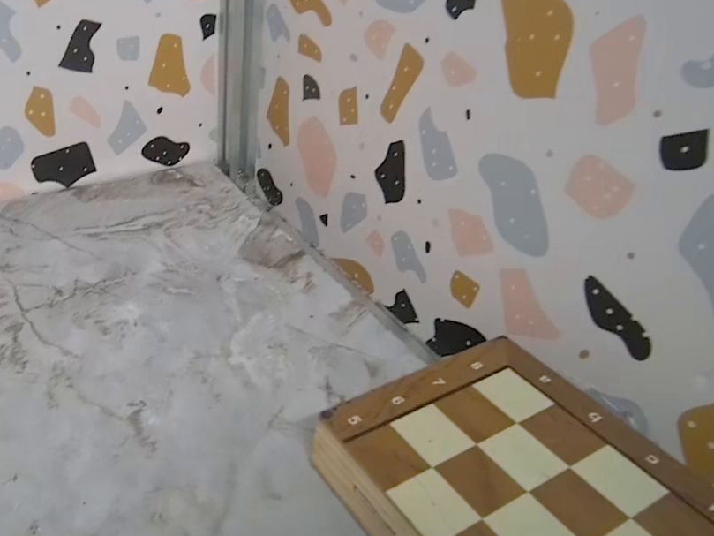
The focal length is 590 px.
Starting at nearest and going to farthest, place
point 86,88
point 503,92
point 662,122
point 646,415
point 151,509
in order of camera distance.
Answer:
point 151,509, point 662,122, point 646,415, point 503,92, point 86,88

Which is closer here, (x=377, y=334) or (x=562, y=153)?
(x=562, y=153)

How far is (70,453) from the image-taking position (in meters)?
0.26

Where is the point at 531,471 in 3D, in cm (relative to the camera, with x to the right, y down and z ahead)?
(6.6, 7.7, 26.5)

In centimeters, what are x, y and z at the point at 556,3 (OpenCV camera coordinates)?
(9.1, -12.0, 33.2)

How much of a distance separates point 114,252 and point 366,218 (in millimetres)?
192

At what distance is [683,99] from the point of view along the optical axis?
0.30 meters

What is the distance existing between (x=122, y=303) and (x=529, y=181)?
24.5cm

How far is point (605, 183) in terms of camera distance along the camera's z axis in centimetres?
32.9

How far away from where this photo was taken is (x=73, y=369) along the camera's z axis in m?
0.30

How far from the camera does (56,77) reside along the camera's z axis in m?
0.46

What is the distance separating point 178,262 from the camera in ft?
1.31

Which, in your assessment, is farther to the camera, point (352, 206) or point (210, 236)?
point (352, 206)

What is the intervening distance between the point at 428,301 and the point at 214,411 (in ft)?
0.62

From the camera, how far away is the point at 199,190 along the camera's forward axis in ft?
1.61

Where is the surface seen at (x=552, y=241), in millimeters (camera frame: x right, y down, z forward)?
(97, -12, 357)

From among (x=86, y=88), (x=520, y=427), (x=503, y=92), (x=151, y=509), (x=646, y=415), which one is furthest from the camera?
(x=86, y=88)

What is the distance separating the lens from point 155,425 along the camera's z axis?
28.1 centimetres

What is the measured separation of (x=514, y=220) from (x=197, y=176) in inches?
10.58

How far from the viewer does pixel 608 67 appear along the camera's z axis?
31.9 cm

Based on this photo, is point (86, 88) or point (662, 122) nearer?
point (662, 122)

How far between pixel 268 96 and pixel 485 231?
9.93 inches

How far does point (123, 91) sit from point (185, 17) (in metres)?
0.08
